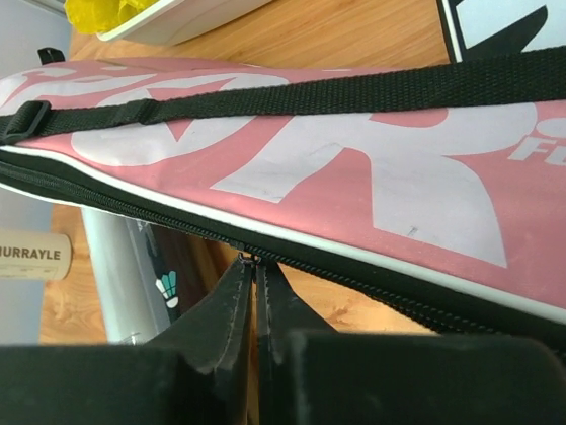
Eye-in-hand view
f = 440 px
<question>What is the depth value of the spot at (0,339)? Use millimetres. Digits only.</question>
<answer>693</answer>
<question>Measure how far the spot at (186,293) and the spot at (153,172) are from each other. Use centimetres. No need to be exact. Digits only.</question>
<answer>20</answer>
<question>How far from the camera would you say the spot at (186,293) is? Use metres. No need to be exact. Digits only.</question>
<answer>0.34</answer>
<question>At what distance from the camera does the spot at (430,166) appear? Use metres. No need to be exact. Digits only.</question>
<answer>0.14</answer>
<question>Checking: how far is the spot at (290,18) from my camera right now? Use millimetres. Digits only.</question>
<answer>379</answer>
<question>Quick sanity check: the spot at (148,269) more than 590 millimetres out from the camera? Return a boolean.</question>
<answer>False</answer>
